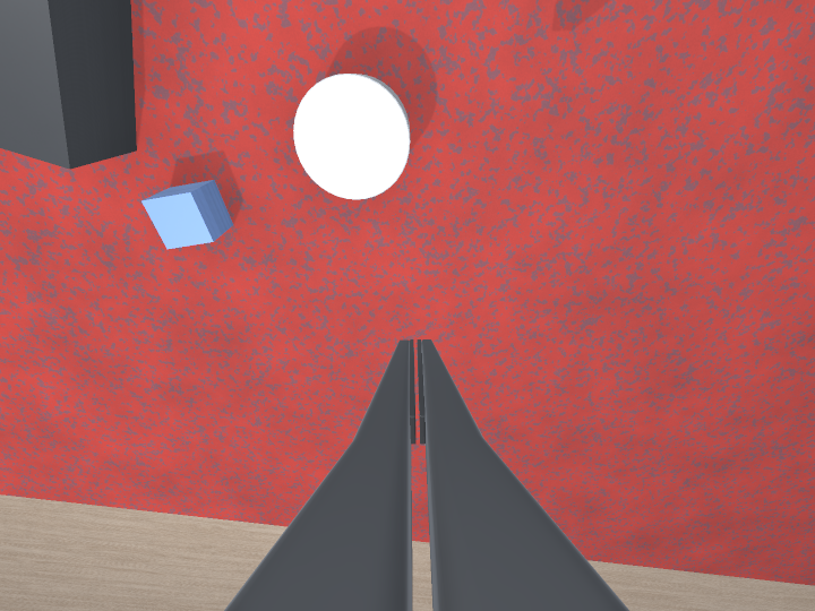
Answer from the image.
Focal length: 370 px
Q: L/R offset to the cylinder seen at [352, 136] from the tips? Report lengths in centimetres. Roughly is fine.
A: 3 cm to the left, more or less.
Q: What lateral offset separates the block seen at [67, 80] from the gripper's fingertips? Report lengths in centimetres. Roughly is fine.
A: Around 15 cm to the left.
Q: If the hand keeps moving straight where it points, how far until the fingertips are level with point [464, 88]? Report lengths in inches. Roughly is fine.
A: Roughly 6 in ahead of the tips.
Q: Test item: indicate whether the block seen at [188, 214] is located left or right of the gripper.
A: Confirmed: left.
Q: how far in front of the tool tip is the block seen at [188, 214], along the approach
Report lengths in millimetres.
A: 117 mm forward.
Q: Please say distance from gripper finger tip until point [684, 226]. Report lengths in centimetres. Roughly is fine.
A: Something like 23 cm.
